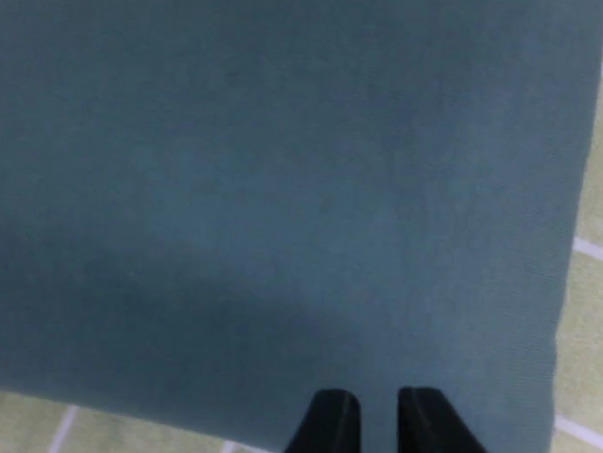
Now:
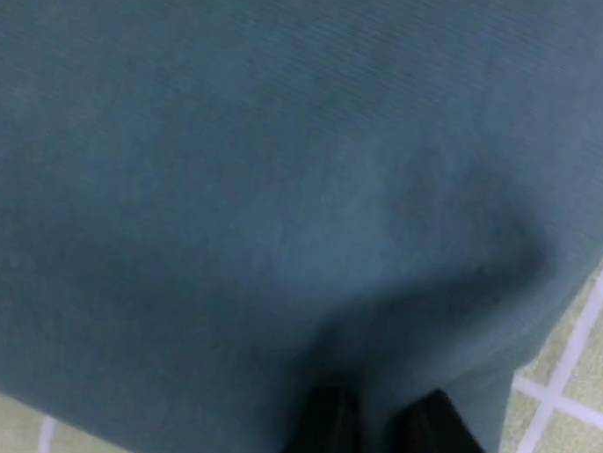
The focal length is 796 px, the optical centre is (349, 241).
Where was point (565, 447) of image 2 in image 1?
out of view
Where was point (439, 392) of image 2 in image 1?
on the gripper
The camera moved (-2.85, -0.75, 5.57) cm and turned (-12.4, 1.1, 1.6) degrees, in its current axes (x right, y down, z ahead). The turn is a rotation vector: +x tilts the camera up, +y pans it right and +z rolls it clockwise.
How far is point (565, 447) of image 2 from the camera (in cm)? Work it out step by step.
Match in image 1: out of view, so can't triangulate
Depth by eye ≈ 15.2 cm
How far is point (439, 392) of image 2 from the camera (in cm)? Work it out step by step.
Match in image 1: it moves with the camera, so can't triangulate
Depth by eye ≈ 11.2 cm
